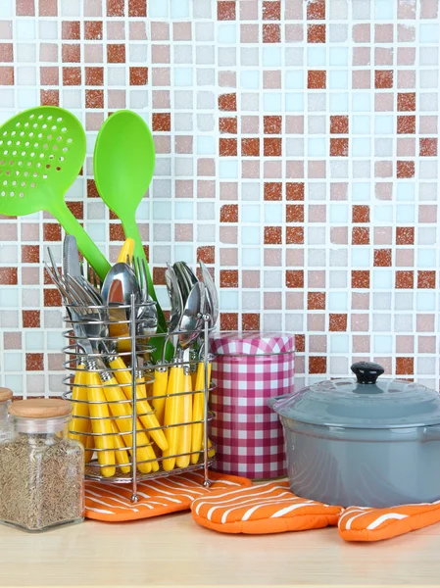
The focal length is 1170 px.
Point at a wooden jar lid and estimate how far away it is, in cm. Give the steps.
Pixel: (40, 408)
Edges: (9, 409), (71, 407)
Apparent size = √((71 − 9)² + (409 − 407)²) = 62 px
Physical size ≈ 5.1 cm
Distance = focal length × physical size ÷ apparent size = 1170 × 5.1 ÷ 62 = 96.2 cm
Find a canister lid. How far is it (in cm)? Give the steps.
Pixel: (252, 343)
Edges: (211, 343), (294, 343)
Apparent size = 294 − 211 = 83 px
Physical size ≈ 7.8 cm
Distance = focal length × physical size ÷ apparent size = 1170 × 7.8 ÷ 83 = 110.0 cm
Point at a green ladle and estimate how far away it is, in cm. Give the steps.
Pixel: (126, 176)
Edges: (117, 112), (160, 331)
Apparent size = √((160 − 117)² + (331 − 112)²) = 223 px
Physical size ≈ 21.2 cm
Distance = focal length × physical size ÷ apparent size = 1170 × 21.2 ÷ 223 = 111.2 cm
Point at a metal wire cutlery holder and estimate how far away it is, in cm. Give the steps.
Pixel: (142, 371)
Edges: (99, 307), (154, 477)
Apparent size = √((154 − 99)² + (477 − 307)²) = 179 px
Physical size ≈ 15.8 cm
Distance = focal length × physical size ÷ apparent size = 1170 × 15.8 ÷ 179 = 103.3 cm
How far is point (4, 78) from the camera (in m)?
1.184
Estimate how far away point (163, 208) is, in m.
1.190
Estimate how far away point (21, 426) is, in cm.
98.0
